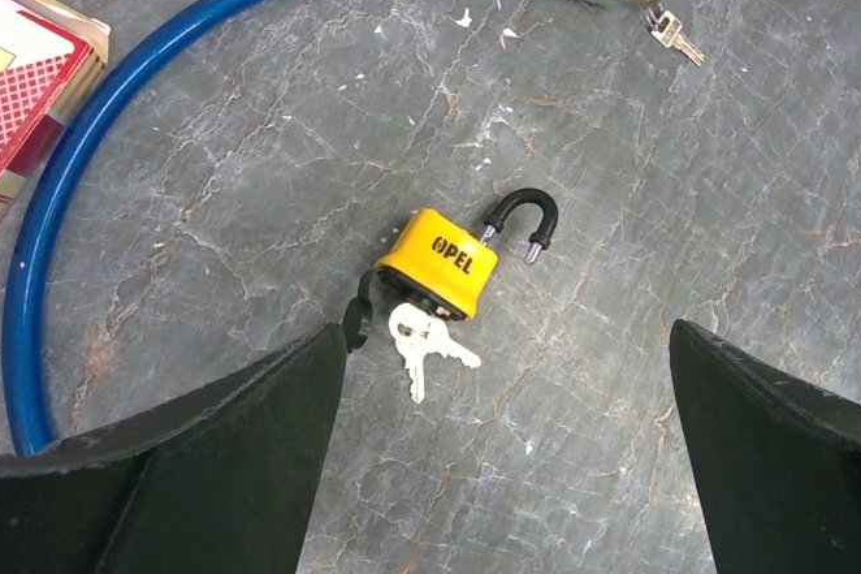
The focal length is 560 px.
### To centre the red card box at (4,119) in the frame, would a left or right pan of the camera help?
Left.

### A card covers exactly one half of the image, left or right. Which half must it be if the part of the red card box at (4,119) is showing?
Right.

